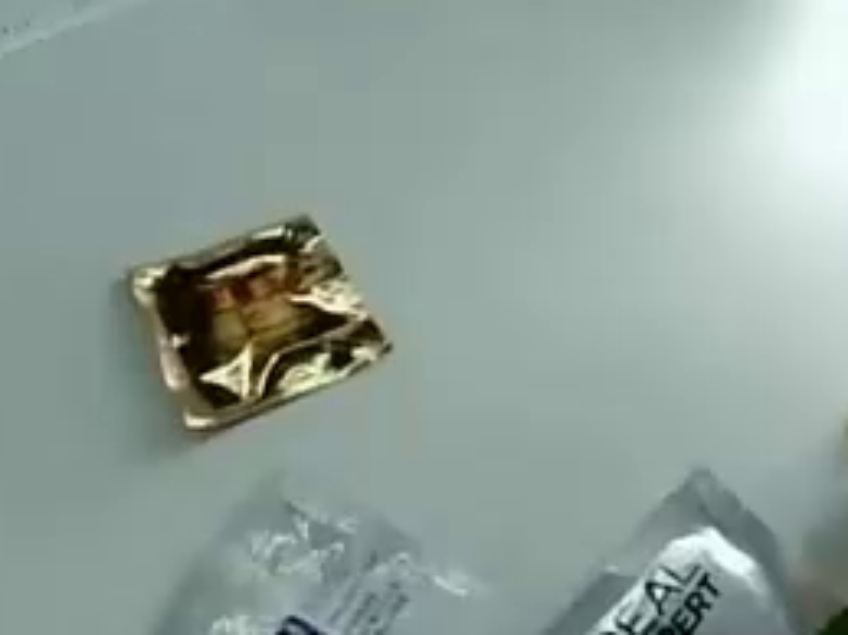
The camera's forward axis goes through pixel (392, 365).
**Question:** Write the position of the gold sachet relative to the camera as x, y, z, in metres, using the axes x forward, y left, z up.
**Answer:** (0.205, 0.038, 0.010)

